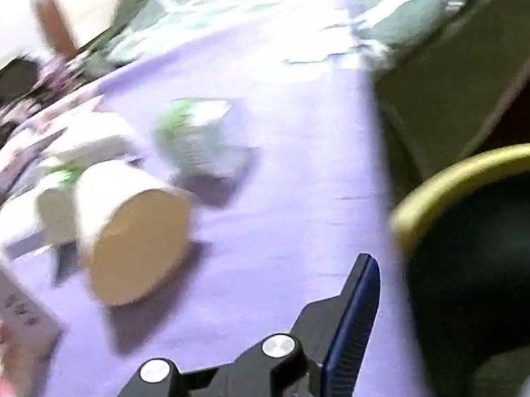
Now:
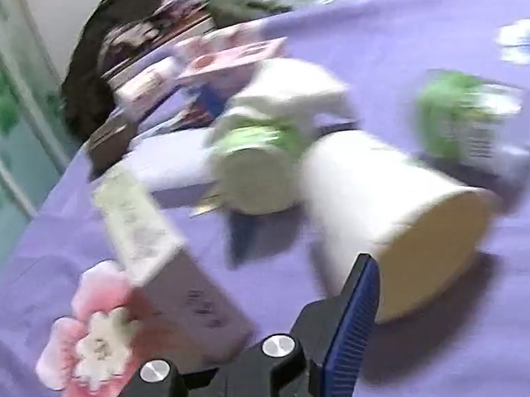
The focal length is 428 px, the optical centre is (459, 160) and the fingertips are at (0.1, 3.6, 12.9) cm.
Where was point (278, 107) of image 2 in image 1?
[67, 154]
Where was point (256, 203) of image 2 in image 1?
[65, 233]
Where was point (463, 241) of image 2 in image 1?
[173, 234]
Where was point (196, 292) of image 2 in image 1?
[21, 307]
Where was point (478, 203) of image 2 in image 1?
[174, 200]
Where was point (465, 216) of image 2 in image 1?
[163, 213]
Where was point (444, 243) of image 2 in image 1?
[153, 238]
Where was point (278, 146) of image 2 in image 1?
[67, 184]
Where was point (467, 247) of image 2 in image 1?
[179, 238]
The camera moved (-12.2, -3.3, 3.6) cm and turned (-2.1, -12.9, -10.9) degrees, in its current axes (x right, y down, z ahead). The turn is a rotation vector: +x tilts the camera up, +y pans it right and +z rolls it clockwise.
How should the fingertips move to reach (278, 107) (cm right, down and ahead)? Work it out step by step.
Match in image 1: (67, 154)
Lens distortion: too large to triangulate
Estimated depth ~ 23.9 cm
Right of the camera ~ -10.8 cm
Down from the camera ~ -3.2 cm
Offset = (right, down, depth) - fingertips = (-10.8, -3.2, 23.9) - (0.1, 3.6, 12.9) = (-10.9, -6.8, 11.0) cm
Would closing now pinch that exact spot? no
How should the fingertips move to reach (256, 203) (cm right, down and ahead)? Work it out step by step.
Match in image 1: (65, 233)
Lens distortion: too large to triangulate
Estimated depth ~ 23.9 cm
Right of the camera ~ -12.3 cm
Down from the camera ~ 2.6 cm
Offset = (right, down, depth) - fingertips = (-12.3, 2.6, 23.9) - (0.1, 3.6, 12.9) = (-12.4, -1.0, 11.0) cm
Would closing now pinch that exact spot? no
